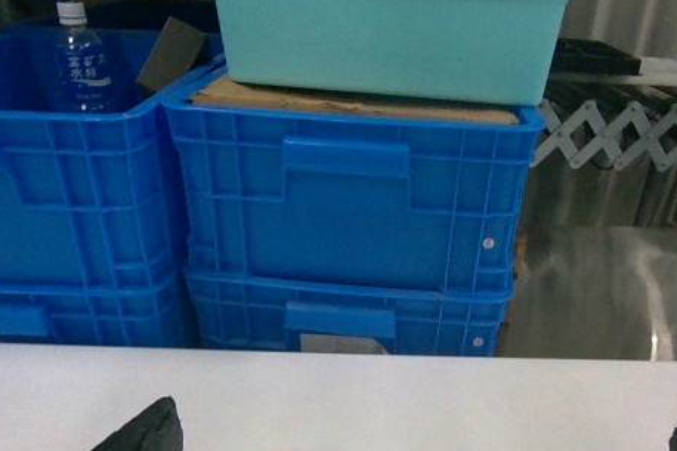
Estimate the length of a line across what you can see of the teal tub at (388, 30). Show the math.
Real span ≈ 29.8 cm
Edge pixels: (218, 19), (556, 42)
Span in the image = √((556 − 218)² + (42 − 19)²) = 339 px
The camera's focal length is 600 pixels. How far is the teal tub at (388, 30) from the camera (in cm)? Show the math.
Distance = focal length × real span / span in the image = 600 × 29.8 / 339 = 52.7 cm
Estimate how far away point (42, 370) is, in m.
0.504
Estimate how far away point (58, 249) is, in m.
0.507
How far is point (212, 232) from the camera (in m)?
0.537
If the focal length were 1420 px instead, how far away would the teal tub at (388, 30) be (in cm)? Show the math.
Distance = focal length × real span / span in the image = 1420 × 29.8 / 339 = 124.8 cm
